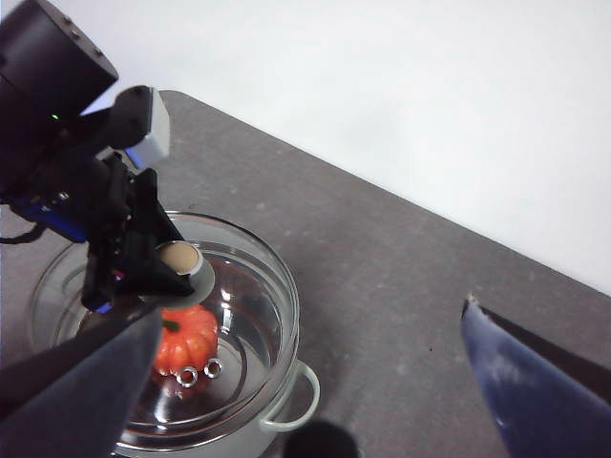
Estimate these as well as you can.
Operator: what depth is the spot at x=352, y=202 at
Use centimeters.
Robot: Around 81.5 centimeters
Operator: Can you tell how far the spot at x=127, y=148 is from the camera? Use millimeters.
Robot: Around 268 millimeters
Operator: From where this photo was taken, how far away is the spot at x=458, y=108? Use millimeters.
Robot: Around 690 millimeters
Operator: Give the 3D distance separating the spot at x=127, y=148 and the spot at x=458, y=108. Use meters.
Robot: Around 0.565 meters
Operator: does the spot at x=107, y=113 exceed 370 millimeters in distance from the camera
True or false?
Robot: False
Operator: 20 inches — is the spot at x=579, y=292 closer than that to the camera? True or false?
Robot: False
